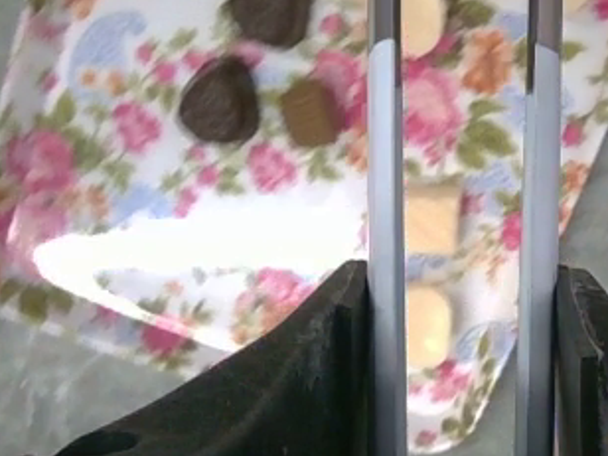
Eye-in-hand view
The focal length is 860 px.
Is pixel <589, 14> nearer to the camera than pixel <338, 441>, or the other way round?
pixel <338, 441>
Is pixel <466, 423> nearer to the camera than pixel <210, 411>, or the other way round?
pixel <210, 411>
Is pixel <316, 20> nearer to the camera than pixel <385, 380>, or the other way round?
pixel <385, 380>
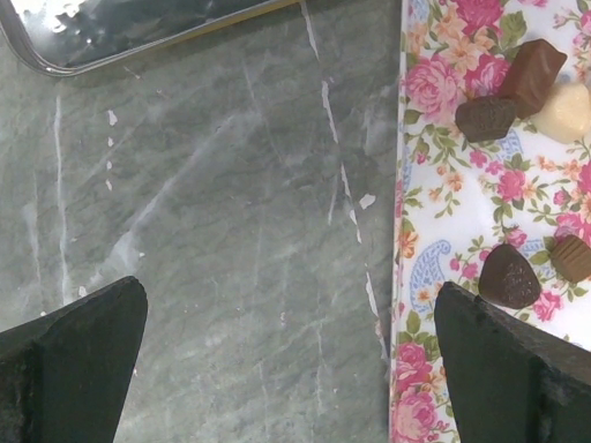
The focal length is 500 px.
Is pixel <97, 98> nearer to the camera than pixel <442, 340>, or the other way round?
pixel <442, 340>
